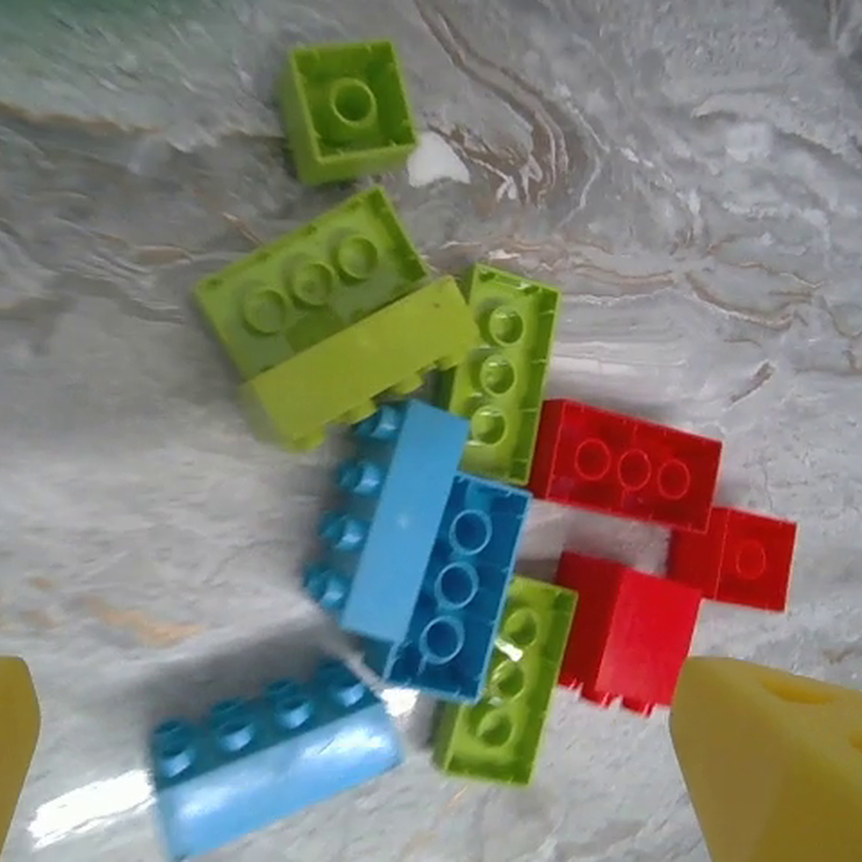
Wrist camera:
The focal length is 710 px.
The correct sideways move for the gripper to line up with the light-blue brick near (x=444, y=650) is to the right.
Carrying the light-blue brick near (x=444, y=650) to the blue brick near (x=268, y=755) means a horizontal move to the left in the frame.
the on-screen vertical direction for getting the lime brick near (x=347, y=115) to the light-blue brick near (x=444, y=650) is down
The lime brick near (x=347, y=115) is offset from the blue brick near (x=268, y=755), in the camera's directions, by 1 inch right, 7 inches up and 1 inch forward.
